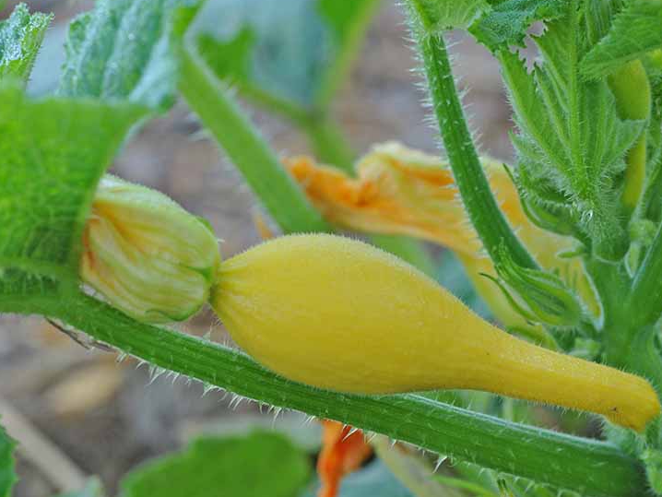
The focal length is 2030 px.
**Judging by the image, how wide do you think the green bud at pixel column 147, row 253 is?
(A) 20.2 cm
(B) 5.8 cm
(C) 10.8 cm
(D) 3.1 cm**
(D)

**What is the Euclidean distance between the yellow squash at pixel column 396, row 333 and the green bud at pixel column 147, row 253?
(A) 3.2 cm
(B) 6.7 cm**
(B)

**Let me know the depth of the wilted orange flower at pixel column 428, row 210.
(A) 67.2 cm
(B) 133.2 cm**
(A)

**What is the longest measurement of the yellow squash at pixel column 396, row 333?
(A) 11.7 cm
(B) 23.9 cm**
(A)

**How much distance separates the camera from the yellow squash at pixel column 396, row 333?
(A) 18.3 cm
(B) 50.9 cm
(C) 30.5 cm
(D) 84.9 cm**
(B)

